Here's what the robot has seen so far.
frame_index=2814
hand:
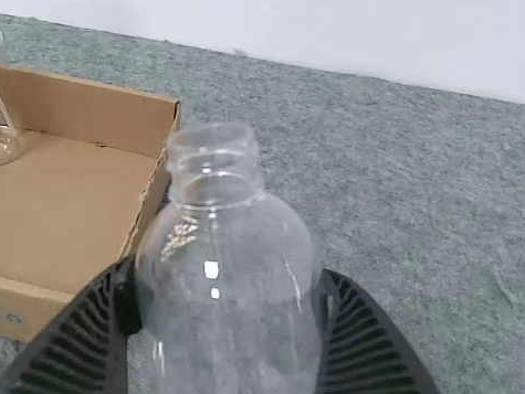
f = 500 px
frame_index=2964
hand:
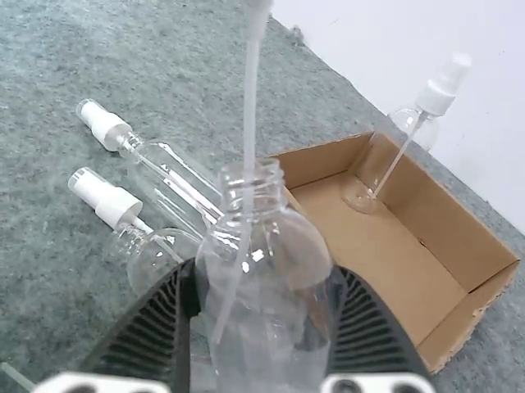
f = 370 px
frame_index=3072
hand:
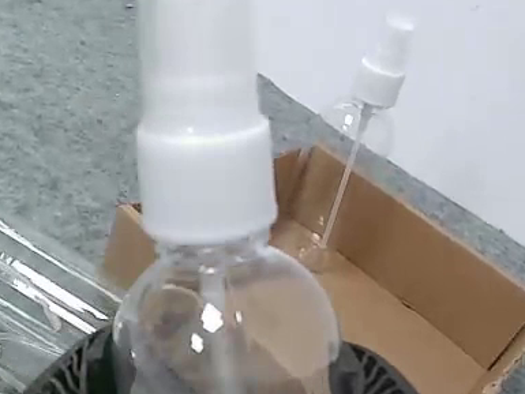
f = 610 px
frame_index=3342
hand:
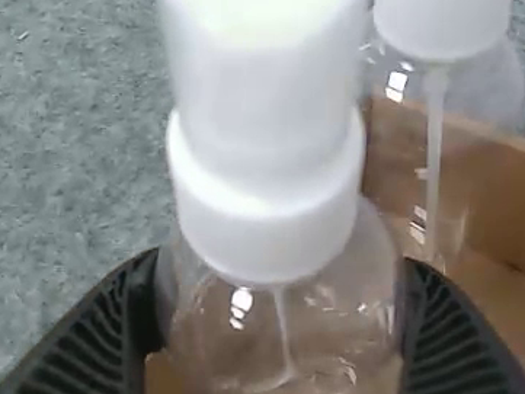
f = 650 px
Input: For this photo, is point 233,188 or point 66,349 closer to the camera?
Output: Point 233,188
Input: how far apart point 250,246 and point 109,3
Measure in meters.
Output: Approx. 0.231 metres
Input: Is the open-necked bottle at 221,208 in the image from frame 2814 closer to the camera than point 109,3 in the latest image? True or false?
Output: True
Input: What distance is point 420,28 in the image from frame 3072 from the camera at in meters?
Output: Approx. 0.477 metres
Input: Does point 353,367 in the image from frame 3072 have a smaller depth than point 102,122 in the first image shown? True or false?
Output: True
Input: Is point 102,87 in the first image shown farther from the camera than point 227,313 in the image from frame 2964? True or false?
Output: True
